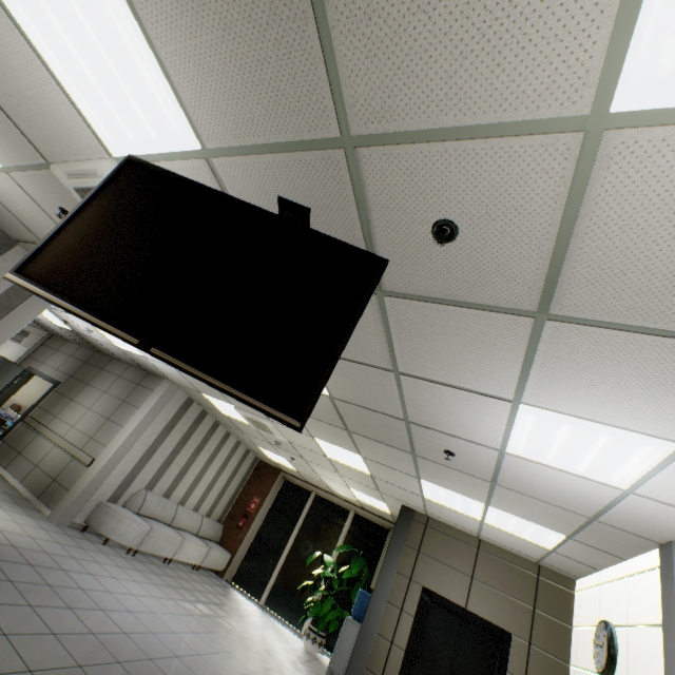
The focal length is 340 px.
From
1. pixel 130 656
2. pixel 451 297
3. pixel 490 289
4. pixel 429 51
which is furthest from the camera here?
pixel 130 656

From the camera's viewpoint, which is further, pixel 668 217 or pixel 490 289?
pixel 490 289

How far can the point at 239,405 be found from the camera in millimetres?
6879

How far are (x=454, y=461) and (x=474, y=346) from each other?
234 cm

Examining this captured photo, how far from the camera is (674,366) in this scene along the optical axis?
1.80m

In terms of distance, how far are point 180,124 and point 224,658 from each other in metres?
6.59

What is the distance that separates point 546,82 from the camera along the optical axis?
1169mm

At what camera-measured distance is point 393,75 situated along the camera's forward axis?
1.35 metres

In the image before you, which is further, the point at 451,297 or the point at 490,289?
the point at 451,297

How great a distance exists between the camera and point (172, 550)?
7.91m

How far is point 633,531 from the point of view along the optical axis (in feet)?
11.3

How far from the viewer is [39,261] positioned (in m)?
1.55

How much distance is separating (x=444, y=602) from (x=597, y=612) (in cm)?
237

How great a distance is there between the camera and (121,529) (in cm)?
686

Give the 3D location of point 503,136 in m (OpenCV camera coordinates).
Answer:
(0.67, -0.81, 1.35)

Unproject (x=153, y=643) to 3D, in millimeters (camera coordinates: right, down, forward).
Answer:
(-2283, 3801, 4188)

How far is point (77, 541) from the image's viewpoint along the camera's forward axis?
6113 mm

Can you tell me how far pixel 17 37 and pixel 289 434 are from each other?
20.4 ft

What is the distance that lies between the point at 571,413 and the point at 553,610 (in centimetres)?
545

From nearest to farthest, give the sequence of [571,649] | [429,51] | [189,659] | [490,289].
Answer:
[429,51]
[490,289]
[189,659]
[571,649]

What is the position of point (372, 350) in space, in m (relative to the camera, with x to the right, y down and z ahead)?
(0.32, 0.12, 3.01)

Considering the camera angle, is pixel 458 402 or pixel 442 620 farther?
pixel 442 620

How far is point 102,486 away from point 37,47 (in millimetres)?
7662
